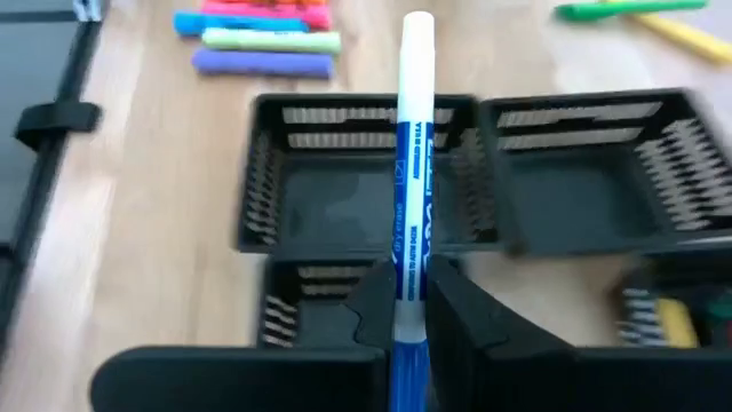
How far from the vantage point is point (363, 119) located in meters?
0.261

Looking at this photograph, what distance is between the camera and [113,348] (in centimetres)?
22.4

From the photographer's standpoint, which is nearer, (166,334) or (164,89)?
(166,334)

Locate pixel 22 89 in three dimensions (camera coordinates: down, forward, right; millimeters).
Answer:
(-97, 304, -285)

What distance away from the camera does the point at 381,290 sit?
0.081 meters

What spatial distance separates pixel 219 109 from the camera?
0.995 ft

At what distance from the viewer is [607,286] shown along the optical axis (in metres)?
0.251

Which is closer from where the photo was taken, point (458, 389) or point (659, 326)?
point (458, 389)

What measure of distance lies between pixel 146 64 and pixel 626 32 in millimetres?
450

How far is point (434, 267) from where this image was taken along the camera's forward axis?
9.6 centimetres

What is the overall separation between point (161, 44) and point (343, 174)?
0.213m

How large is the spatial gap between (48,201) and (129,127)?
0.253 ft

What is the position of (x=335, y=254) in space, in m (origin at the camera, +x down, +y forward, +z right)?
(0.026, 0.201, -0.017)

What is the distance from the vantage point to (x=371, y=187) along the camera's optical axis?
0.277 meters

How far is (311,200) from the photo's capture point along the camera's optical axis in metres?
0.269

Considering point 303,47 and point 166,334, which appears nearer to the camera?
point 166,334

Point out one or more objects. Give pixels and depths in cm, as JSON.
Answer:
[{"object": "blue-and-white marker", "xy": [411, 172], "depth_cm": 9.8}]

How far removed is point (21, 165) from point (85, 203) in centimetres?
6.5
